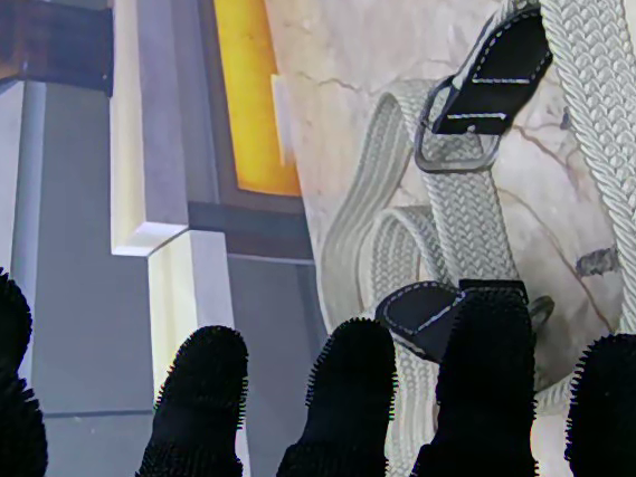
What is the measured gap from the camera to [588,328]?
0.230 m

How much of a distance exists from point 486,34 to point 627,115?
0.062m

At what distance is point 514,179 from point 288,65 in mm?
409

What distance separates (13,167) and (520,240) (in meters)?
0.414

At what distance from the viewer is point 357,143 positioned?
46.3cm

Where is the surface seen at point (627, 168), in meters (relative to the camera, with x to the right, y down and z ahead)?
(0.088, -0.020, 0.182)

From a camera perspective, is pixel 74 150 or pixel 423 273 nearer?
pixel 423 273

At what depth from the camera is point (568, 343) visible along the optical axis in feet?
0.788

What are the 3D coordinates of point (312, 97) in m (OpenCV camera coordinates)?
(-0.006, -0.125, 0.564)

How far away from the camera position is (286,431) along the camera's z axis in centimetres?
45.9

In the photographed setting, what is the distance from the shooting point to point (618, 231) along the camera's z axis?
0.571ft

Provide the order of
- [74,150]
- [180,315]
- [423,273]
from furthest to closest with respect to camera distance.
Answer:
[74,150] > [180,315] > [423,273]

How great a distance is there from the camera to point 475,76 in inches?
9.65

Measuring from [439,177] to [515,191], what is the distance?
0.033 metres

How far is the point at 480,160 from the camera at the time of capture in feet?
0.927

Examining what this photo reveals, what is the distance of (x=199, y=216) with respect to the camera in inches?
21.43

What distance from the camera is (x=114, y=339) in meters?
0.451

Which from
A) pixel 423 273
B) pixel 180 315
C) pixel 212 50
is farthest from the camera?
pixel 212 50

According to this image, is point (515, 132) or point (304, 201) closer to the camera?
point (515, 132)

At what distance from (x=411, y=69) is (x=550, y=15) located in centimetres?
17.0

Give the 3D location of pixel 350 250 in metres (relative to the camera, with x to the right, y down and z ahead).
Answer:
(0.022, 0.010, 0.434)

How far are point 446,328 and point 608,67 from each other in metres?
0.101

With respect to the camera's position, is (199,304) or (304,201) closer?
(199,304)
